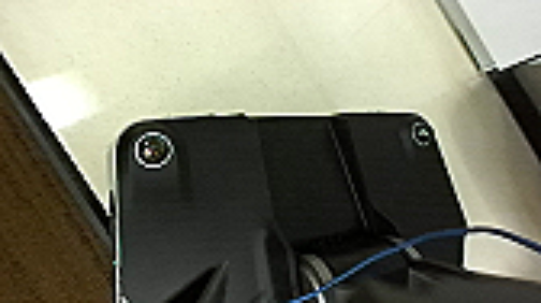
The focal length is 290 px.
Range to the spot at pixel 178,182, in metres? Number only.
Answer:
0.432
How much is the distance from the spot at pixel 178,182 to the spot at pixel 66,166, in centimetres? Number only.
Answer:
36.2
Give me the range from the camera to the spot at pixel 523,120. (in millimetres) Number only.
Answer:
1325
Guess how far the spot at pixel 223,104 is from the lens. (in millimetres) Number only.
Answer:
804
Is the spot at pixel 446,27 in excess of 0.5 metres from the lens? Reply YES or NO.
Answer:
YES.
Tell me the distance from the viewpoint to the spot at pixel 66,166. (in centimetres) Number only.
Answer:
62.8
